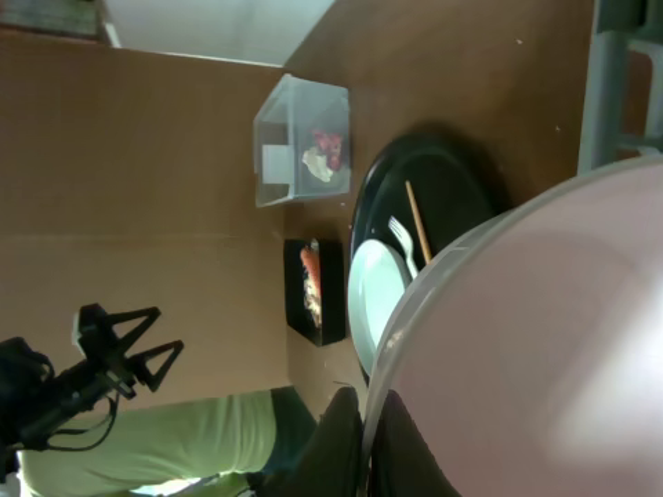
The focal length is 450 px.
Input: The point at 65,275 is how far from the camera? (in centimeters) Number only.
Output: 98.0
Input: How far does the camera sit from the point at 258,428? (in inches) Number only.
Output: 45.3
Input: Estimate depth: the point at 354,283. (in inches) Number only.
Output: 26.2
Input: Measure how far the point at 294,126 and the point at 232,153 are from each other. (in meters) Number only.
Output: 0.435
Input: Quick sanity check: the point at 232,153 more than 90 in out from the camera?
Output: no
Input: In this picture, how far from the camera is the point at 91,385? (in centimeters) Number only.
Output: 60.1
